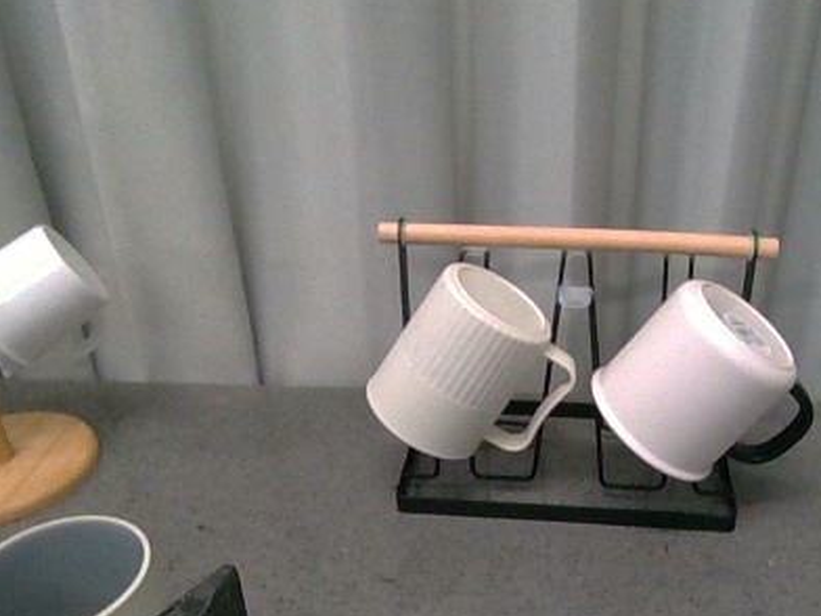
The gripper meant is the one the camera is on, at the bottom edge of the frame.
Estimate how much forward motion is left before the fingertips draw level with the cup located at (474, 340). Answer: Roughly 352 mm ahead of the tips.
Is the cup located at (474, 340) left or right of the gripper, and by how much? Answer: 25 mm to the left, roughly.
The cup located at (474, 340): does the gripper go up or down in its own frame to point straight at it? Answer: Move down.
